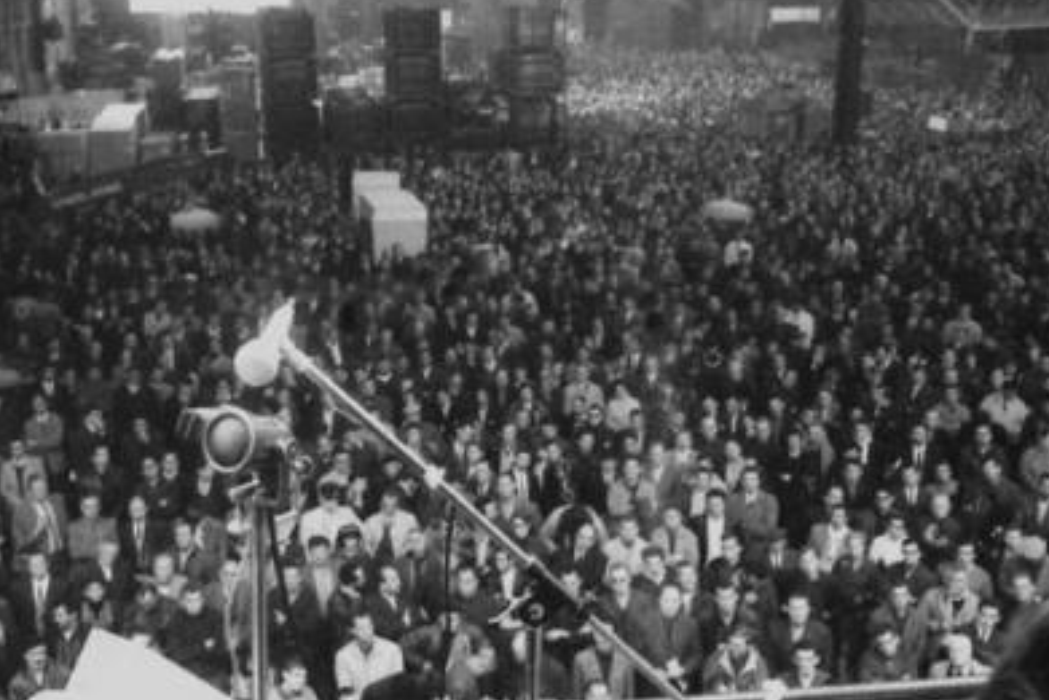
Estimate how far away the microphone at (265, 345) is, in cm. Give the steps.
Opposite edges: (296, 305), (234, 375)
Actual size across the line of sight ≈ 16.8 cm
Size in the image = √((296 - 234)² + (375 - 305)²) = 94 px
Focal length ≈ 1210 px
Depth = focal length × actual size / size in the image = 1210 × 16.8 / 94 = 216.3 cm
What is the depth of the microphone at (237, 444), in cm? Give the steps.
Opposite edges: (187, 436), (292, 436)
Actual size across the line of sight ≈ 17.8 cm
Size in the image = 292 - 187 = 105 px
Depth = focal length × actual size / size in the image = 1210 × 17.8 / 105 = 205.1 cm
